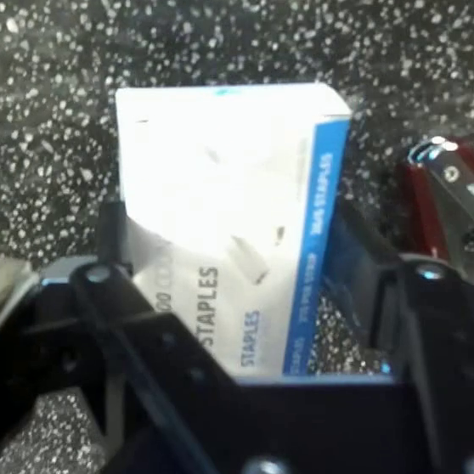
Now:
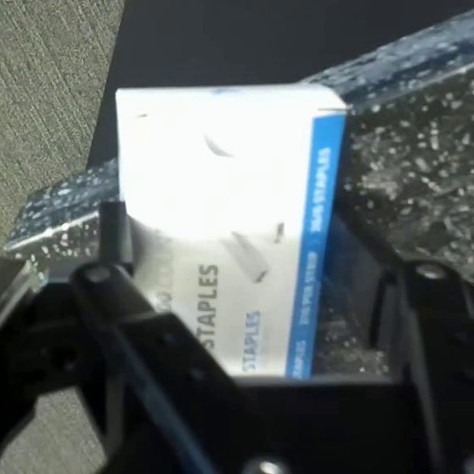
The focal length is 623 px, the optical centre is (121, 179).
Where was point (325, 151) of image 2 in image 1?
moved
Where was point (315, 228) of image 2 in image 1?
moved
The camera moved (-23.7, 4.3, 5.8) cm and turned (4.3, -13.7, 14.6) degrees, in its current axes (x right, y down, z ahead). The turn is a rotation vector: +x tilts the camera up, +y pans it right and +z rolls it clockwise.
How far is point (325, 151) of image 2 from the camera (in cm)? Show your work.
In image 1: it moved, so can't triangulate
Depth by eye ≈ 15.0 cm
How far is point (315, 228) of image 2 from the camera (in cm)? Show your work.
In image 1: it moved, so can't triangulate
Depth by eye ≈ 15.8 cm
